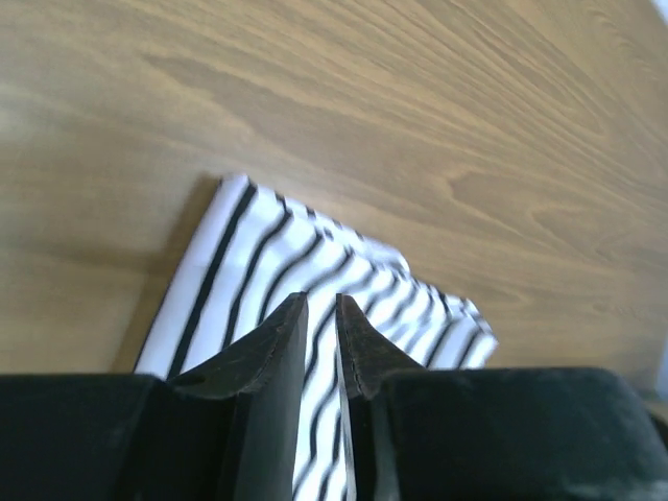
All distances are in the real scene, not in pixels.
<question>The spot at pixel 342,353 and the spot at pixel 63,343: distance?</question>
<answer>13.1cm</answer>
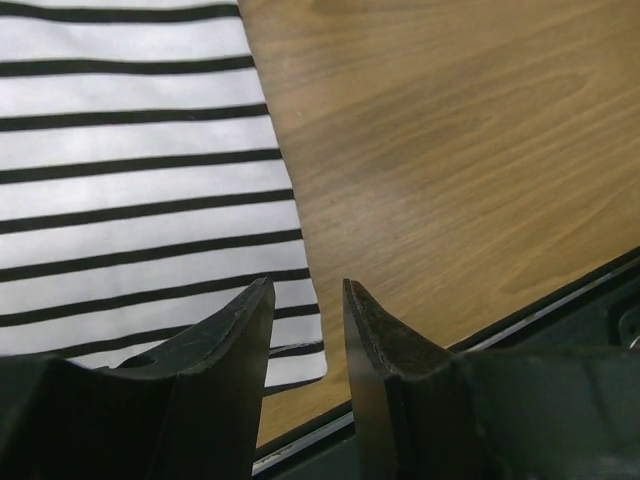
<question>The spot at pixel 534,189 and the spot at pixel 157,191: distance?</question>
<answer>19.6cm</answer>
